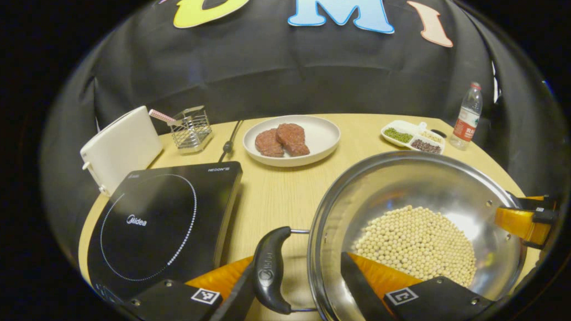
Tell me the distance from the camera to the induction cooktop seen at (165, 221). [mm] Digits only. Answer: 178
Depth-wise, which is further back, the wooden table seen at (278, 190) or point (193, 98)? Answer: point (193, 98)
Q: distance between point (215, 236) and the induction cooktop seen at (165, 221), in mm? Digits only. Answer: 84
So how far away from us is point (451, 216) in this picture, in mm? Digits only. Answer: 163
